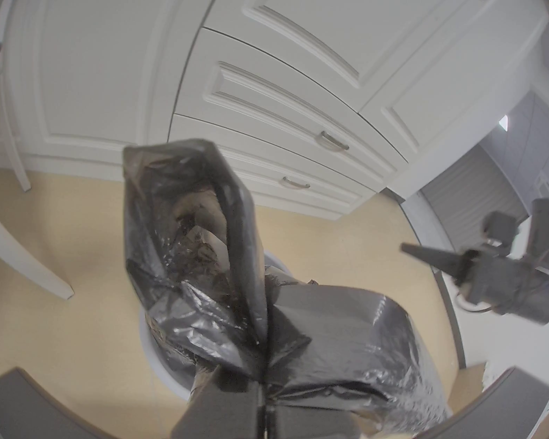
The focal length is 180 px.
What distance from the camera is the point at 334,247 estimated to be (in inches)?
31.69

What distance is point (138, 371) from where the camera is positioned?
0.23 metres

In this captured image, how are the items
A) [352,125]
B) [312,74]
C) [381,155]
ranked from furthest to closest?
[381,155] → [352,125] → [312,74]

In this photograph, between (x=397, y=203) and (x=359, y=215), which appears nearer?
(x=359, y=215)

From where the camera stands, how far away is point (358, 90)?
355 millimetres

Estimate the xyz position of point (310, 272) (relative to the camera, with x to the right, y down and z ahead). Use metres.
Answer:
(0.135, 0.194, 0.640)

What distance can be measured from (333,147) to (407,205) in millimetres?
2495

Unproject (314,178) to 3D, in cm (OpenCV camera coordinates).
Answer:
(13.6, -14.0, 59.9)

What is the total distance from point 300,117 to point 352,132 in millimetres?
163

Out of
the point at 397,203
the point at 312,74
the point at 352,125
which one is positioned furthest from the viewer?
the point at 397,203

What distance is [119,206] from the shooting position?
1.313 feet

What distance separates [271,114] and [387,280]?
103.9 cm

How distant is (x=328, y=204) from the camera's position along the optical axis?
2.496 ft

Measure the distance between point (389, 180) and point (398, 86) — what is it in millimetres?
407

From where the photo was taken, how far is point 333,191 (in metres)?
0.69

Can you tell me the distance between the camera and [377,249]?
3.421ft

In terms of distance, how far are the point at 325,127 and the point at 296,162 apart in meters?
0.13

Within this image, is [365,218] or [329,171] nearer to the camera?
[329,171]

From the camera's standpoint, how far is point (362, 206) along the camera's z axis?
1.27m

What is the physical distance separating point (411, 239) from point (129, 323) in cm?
224.6

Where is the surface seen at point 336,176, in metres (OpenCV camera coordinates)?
(0.215, -0.149, 0.611)

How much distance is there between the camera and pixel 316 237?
2.525 feet

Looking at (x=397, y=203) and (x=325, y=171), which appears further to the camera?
(x=397, y=203)
